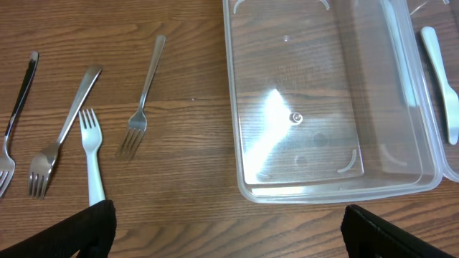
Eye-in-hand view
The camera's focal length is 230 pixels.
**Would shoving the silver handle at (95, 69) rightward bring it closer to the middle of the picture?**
Yes.

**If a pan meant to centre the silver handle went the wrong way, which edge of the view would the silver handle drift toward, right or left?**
Left.

